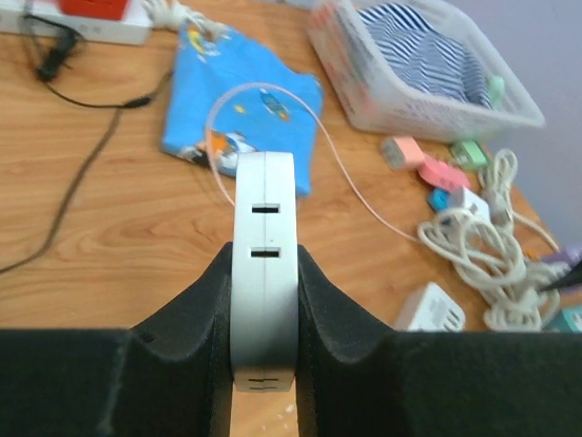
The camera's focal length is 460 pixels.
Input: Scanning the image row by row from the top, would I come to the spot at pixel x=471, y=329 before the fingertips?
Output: No.
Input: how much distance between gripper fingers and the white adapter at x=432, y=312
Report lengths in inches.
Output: The white adapter at x=432, y=312 is 12.9 inches away.
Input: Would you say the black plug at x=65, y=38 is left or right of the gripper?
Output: Should be left.
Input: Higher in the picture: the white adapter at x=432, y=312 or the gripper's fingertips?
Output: In the picture, the gripper's fingertips appear higher than the white adapter at x=432, y=312.
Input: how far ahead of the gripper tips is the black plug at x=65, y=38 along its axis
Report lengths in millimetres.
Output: Estimated 279 millimetres.
